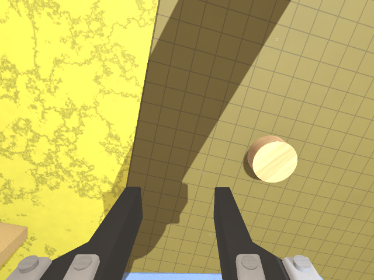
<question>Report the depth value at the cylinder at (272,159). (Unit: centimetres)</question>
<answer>20.2 centimetres</answer>
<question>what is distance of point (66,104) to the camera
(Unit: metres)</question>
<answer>1.156 metres</answer>
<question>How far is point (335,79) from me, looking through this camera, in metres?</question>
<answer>0.197 metres</answer>
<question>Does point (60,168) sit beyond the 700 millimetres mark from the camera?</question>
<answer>yes</answer>
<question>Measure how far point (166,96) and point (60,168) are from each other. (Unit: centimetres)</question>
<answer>131.5 centimetres</answer>
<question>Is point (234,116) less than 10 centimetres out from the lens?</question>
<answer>no</answer>
